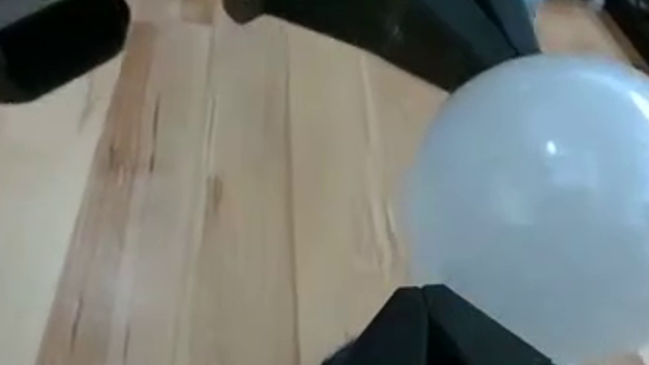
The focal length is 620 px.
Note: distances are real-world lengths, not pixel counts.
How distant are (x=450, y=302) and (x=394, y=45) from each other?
0.237ft

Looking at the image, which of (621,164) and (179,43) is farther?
(179,43)

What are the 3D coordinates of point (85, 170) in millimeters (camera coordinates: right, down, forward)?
(-107, -5, 293)

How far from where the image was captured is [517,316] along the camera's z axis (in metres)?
0.12

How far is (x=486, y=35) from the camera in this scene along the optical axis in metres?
0.13

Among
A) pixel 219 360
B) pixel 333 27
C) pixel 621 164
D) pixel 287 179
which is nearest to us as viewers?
pixel 621 164

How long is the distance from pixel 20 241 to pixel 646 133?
23.7 cm

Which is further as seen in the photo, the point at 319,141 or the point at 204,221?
the point at 319,141

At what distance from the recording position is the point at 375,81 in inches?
14.33

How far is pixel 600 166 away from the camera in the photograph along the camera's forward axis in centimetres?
11.1

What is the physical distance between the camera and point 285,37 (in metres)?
0.39

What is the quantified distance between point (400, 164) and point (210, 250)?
0.10 meters

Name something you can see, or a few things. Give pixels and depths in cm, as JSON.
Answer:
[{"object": "white globe", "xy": [571, 206], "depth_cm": 11.0}]

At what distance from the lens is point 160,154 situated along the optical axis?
0.30 m

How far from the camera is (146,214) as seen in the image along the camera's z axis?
27.7cm

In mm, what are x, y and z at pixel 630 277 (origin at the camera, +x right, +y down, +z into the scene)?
(56, 17, 110)

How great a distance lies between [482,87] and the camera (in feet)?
0.41

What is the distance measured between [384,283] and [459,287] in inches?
5.45
